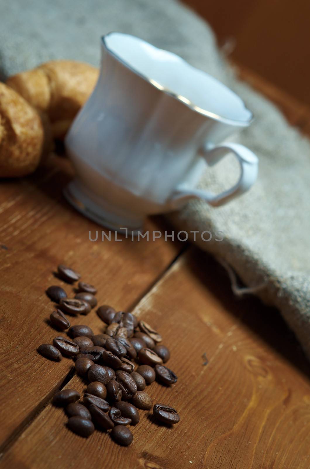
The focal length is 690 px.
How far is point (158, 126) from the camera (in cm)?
33.5
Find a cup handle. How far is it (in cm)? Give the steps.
Location: (212, 160)
Opposite edges: (172, 207), (254, 154)
Span in the image = √((254 − 172)² + (207 − 154)²) = 98 px
True span ≈ 4.7 cm
Distance from the camera = focal length × true span ÷ span in the image = 690 × 4.7 ÷ 98 = 33.1 cm
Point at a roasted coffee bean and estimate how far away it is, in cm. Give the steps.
Location: (126, 384)
Opposite edges: (120, 370), (131, 396)
Span in the image = √((131 − 120)² + (396 − 370)²) = 28 px
True span ≈ 1.1 cm
Distance from the camera = focal length × true span ÷ span in the image = 690 × 1.1 ÷ 28 = 27.1 cm
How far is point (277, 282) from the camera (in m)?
0.356
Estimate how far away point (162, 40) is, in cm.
50.9
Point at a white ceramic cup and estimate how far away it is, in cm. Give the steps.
Location: (151, 135)
Opposite edges: (87, 215), (203, 72)
Span in the image = √((203 − 87)² + (215 − 72)²) = 184 px
True span ≈ 9.1 cm
Distance from the camera = focal length × true span ÷ span in the image = 690 × 9.1 ÷ 184 = 34.1 cm
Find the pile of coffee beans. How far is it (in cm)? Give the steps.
Location: (108, 363)
Opposite edges: (60, 265), (131, 441)
Span in the image = √((131 − 60)² + (441 − 265)²) = 190 px
True span ≈ 7.7 cm
Distance from the camera = focal length × true span ÷ span in the image = 690 × 7.7 ÷ 190 = 28.0 cm
